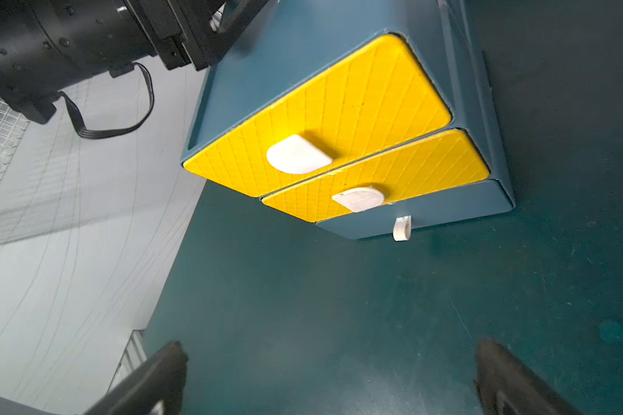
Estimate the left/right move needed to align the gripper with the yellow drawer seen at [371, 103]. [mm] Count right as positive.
26
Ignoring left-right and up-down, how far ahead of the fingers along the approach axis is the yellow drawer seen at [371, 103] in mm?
98
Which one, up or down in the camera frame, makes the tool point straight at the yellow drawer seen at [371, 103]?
up
